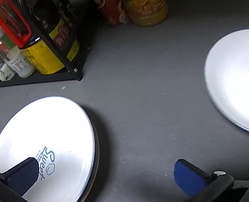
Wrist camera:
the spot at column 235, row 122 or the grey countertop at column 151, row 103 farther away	the grey countertop at column 151, row 103
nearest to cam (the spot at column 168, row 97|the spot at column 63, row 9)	the spot at column 168, row 97
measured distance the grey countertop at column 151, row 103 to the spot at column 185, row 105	48mm
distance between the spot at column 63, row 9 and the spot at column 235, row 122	353mm
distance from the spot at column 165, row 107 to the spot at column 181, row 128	40mm
